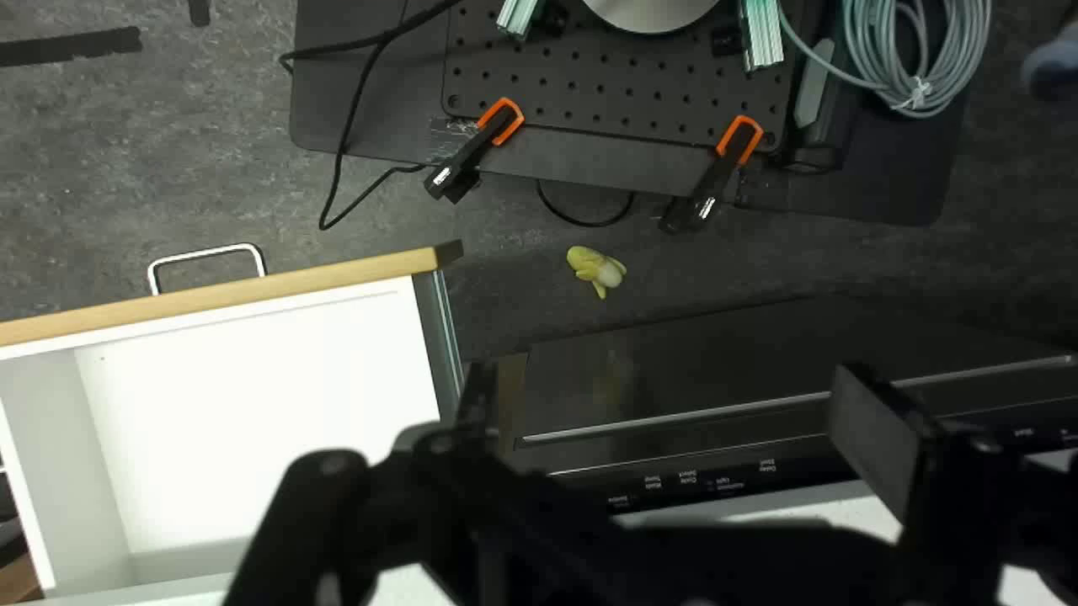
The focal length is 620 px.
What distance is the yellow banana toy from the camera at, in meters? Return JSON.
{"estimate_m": 1.244}
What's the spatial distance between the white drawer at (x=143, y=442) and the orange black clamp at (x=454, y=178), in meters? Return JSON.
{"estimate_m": 0.434}
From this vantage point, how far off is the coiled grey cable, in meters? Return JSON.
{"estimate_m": 0.511}
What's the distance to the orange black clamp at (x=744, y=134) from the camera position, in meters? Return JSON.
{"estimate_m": 0.534}
